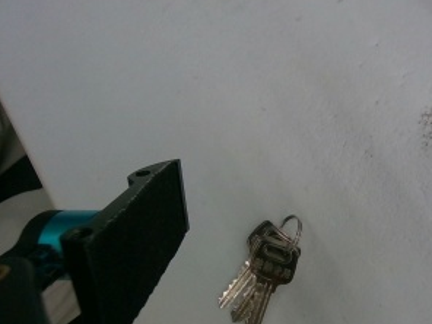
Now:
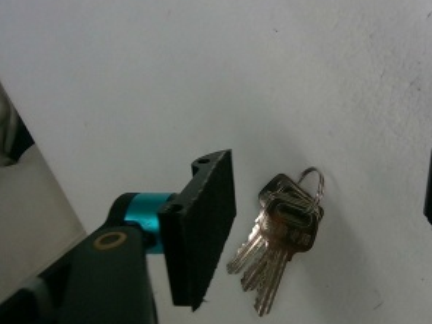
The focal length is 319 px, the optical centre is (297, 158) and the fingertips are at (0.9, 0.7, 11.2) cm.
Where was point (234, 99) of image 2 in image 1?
[227, 161]
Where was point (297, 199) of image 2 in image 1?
[280, 241]
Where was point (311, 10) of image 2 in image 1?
[291, 96]
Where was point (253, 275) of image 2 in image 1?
[242, 307]
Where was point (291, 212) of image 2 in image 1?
[275, 251]
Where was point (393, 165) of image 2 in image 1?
[354, 214]
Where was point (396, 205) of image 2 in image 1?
[357, 245]
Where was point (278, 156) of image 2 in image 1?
[263, 207]
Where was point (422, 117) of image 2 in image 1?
[375, 177]
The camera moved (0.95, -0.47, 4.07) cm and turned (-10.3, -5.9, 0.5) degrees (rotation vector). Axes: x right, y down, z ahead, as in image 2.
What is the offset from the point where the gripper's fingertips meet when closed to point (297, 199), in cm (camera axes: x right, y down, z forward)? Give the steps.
Same point in image 1: (280, 241)
Lens distortion: small
Corrected for the turn = (280, 241) rotated by (10.3, 5.9, -0.5) degrees = (313, 182)
Disparity in y = 182 - 199 = -17 px
Pixels from centre = 182 - 158 = 24 px
Depth = (focal length * move down - pixels from centre * move ahead) / disparity = (319 * (-0.47) - 24 * 4.07) / (-17) = (-149.93 - 97.68) / (-17) = -247.61 / (-17) = 14.6 cm
Right of the camera = (x - centre x) * depth / focal length = (297 - 297) * 14.6 / 319 = 0.0 cm
Down from the camera = (y - centre y) * depth / focal length = (199 - 158) * 14.6 / 319 = 1.9 cm
Offset = (right, down, depth) - fingertips = (0.0, 1.9, 14.6) - (0.9, 0.7, 11.2) = (-0.9, 1.2, 3.4) cm
Between the fingers? no
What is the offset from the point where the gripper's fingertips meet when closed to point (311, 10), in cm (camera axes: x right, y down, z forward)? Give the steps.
Same point in image 1: (291, 96)
Lens distortion: small
Corrected for the turn = (291, 96) rotated by (10.3, 5.9, -0.5) degrees = (324, 33)
Disparity in y = 33 - 10 = 23 px
Pixels from centre = 33 - 158 = -125 px
Depth = (focal length * move down - pixels from centre * move ahead) / disparity = (319 * (-0.47) - (-125) * 4.07) / 23 = (-149.93 - (-508.75)) / 23 = 358.82 / 23 = 15.6 cm
Right of the camera = (x - centre x) * depth / focal length = (311 - 297) * 15.6 / 319 = 0.7 cm
Down from the camera = (y - centre y) * depth / focal length = (10 - 158) * 15.6 / 319 = -7.2 cm
Offset = (right, down, depth) - fingertips = (0.7, -7.2, 15.6) - (0.9, 0.7, 11.2) = (-0.2, -7.9, 4.4) cm
Between the fingers? no
